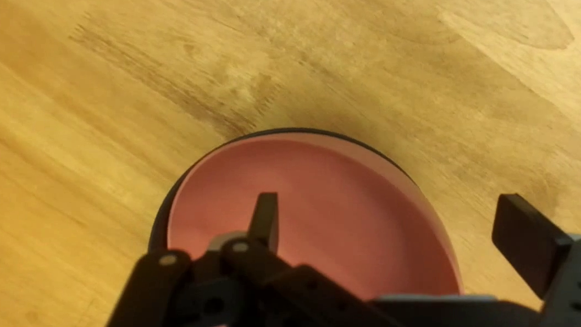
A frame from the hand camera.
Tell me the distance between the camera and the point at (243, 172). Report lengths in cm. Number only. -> 23.6
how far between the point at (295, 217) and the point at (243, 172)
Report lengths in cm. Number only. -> 4.4
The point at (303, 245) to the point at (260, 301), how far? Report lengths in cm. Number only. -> 15.6
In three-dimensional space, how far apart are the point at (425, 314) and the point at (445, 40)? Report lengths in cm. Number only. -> 22.8
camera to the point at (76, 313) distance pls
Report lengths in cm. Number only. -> 31.9
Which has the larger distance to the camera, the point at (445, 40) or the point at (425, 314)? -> point at (445, 40)
